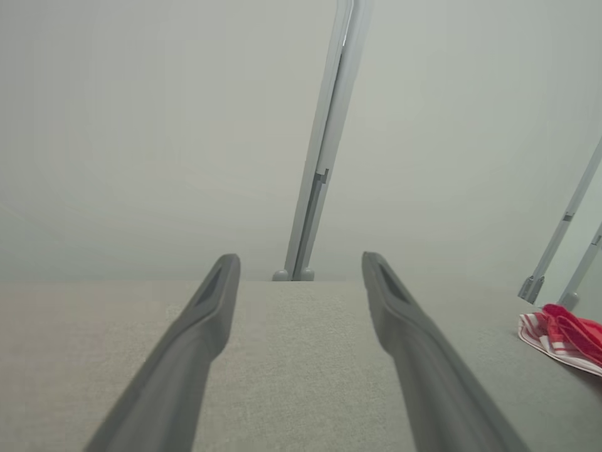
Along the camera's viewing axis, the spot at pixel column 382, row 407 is 0.257 metres out.
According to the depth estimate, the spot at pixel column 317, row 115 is 0.648 metres from the camera.
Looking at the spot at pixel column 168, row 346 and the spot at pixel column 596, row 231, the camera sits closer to the spot at pixel column 168, row 346.
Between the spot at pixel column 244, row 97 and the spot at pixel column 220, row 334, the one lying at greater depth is the spot at pixel column 244, row 97.
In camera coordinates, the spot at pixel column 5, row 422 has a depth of 0.183 metres.
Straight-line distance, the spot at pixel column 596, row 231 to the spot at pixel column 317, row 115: 1.004 metres.
